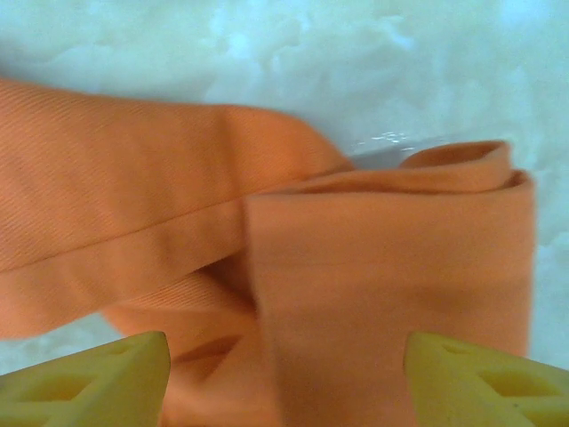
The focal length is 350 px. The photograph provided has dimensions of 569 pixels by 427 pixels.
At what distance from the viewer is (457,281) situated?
11.2 centimetres

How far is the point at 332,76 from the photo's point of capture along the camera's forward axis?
144 millimetres

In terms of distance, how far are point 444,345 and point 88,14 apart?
0.175 meters

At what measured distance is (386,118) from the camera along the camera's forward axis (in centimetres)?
14.6

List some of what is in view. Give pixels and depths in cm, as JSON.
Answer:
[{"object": "pale table", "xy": [293, 53], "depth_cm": 14.3}]

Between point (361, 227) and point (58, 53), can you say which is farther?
point (58, 53)

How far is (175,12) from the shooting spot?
14.2 centimetres

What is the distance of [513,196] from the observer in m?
0.106

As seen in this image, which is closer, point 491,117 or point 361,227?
point 361,227

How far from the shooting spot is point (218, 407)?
0.137 m

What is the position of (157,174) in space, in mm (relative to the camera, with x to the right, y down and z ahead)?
(-46, -15, 127)

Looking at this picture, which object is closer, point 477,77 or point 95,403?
point 95,403

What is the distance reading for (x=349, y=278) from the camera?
116 millimetres

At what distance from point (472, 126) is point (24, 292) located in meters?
0.179

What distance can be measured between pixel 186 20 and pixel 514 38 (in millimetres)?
134

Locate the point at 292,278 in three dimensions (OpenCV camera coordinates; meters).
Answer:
(0.003, 0.021, 0.120)

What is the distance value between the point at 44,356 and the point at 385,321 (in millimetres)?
160

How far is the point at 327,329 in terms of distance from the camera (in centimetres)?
12.0
